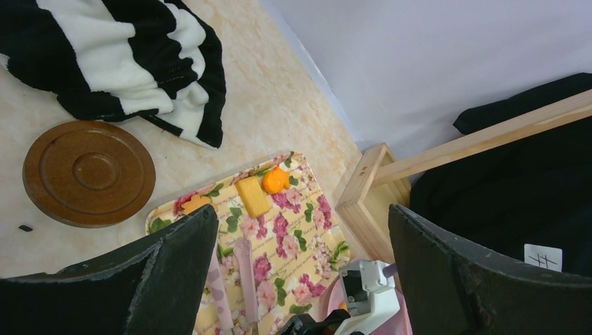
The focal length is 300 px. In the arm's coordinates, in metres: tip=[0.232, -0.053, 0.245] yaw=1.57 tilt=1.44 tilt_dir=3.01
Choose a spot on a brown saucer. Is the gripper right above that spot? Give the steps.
Brown saucer: at (89, 173)
Going straight down, the gripper lands at: (125, 270)
Gap right in the picture ≈ -0.058 m
Gap up in the picture ≈ 0.082 m
Picture right, in the arm's axes = (cos(yaw), sin(yaw)) = (cos(1.57), sin(1.57)) = (0.001, 1.000)
Picture up, in the arm's axes = (-sin(yaw), cos(yaw)) = (-1.000, 0.001)
Move = gap right · picture right + gap up · picture up = -0.058 · (0.001, 1.000) + 0.082 · (-1.000, 0.001) = (-0.082, -0.058) m
New position = tip + move = (0.232, -0.053) + (-0.082, -0.058) = (0.150, -0.111) m
Length of the move = √((-0.082)² + (-0.058)²) = 0.100 m
Lined up (within 0.02 m)? 0.100 ≥ 0.02, so no
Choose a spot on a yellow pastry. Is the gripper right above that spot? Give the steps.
Yellow pastry: at (253, 196)
Going straight down, the gripper lands at: (125, 270)
Gap right in the picture ≈ 0.133 m
Gap up in the picture ≈ 0.116 m
Picture right, in the arm's axes = (cos(yaw), sin(yaw)) = (cos(1.57), sin(1.57)) = (0.001, 1.000)
Picture up, in the arm's axes = (-sin(yaw), cos(yaw)) = (-1.000, 0.001)
Move = gap right · picture right + gap up · picture up = 0.133 · (0.001, 1.000) + 0.116 · (-1.000, 0.001) = (-0.116, 0.133) m
New position = tip + move = (0.232, -0.053) + (-0.116, 0.133) = (0.116, 0.080) m
Length of the move = √((-0.116)² + 0.133²) = 0.176 m
Lined up (within 0.02 m)? 0.176 ≥ 0.02, so no
